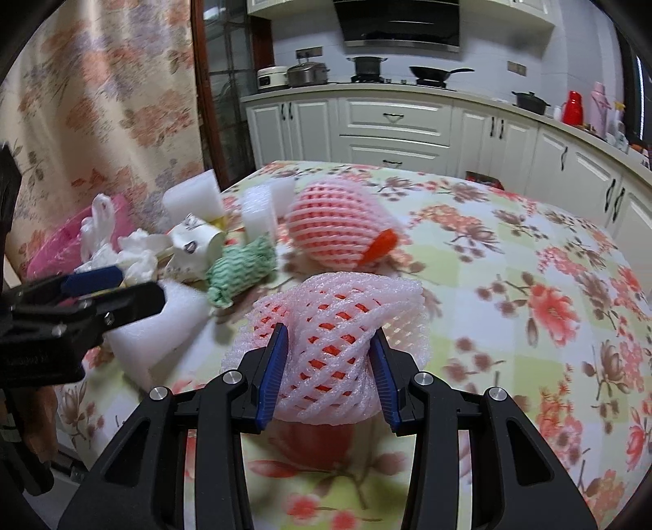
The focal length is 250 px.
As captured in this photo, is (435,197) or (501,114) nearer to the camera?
(435,197)

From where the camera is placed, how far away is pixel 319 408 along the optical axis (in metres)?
0.087

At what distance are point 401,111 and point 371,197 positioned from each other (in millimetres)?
1447

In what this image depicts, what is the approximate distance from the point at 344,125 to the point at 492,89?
1.246 meters

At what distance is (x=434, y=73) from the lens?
3.843 ft

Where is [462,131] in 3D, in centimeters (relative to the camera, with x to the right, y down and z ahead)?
(81.8, -84.1, 119.8)

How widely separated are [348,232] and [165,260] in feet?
0.795

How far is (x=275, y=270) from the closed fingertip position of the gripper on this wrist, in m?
0.133

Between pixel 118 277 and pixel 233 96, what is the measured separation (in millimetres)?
2198

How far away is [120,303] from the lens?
3.50 inches

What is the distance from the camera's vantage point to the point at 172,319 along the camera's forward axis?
16.8 cm

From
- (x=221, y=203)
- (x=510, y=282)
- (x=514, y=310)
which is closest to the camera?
(x=514, y=310)

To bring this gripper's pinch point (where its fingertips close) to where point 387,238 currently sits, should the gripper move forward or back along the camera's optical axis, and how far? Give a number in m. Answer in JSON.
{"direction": "forward", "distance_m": 0.087}

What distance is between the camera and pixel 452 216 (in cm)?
30.7

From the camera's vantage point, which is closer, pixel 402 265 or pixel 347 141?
pixel 402 265

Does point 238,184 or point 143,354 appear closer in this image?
point 143,354

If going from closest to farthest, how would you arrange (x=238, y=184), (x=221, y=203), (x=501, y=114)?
1. (x=221, y=203)
2. (x=238, y=184)
3. (x=501, y=114)

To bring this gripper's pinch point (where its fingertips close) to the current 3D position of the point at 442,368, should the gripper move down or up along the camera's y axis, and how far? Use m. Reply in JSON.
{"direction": "down", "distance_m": 0.033}

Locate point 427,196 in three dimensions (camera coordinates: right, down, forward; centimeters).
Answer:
(15.3, -11.2, 35.2)

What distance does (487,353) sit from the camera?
0.515 feet

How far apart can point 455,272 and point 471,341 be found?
79mm

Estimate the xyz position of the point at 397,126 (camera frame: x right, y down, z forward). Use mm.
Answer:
(439, -896, 1352)

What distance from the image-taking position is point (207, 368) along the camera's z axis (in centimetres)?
16.8

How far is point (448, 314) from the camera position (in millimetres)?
189

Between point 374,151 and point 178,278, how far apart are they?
5.214 ft

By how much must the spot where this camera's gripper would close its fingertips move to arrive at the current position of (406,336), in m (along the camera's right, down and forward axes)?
(0.034, -0.007, -0.022)

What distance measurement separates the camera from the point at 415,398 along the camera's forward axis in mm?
66
